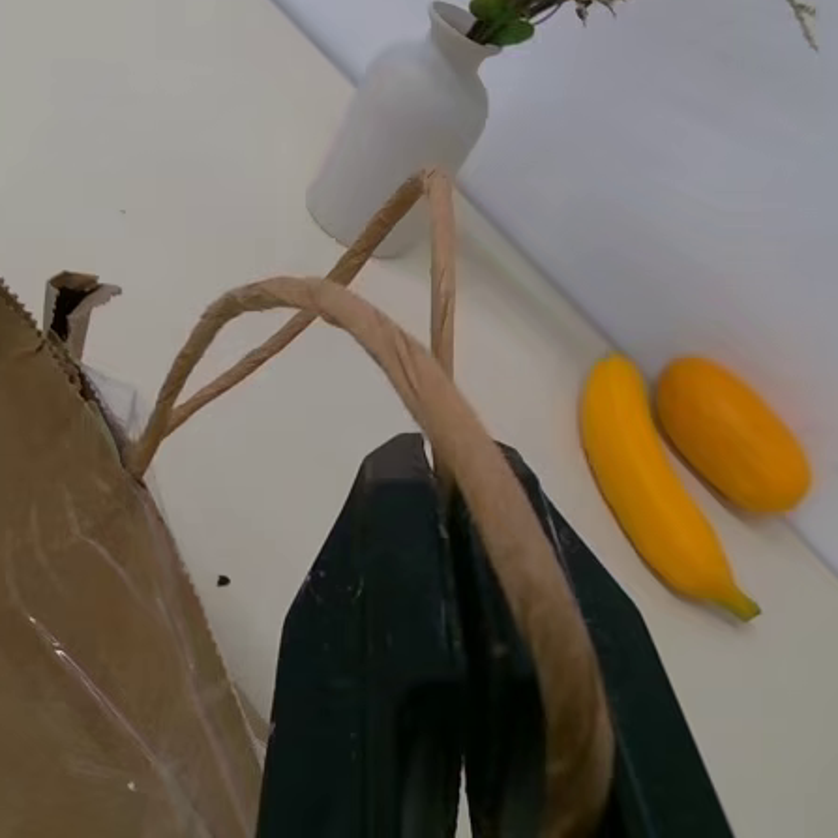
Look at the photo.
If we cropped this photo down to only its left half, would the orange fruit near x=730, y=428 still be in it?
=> no
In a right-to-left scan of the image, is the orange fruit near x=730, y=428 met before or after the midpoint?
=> before
